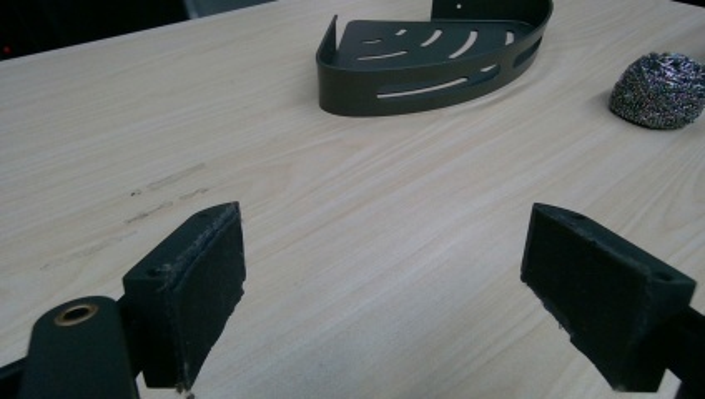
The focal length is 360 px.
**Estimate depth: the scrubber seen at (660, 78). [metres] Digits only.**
0.260

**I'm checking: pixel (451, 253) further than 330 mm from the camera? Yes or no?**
no

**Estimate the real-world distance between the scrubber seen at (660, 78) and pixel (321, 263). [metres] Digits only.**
0.277

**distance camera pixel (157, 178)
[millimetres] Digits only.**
252

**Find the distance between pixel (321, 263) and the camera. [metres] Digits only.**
0.199

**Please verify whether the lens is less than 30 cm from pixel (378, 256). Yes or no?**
yes

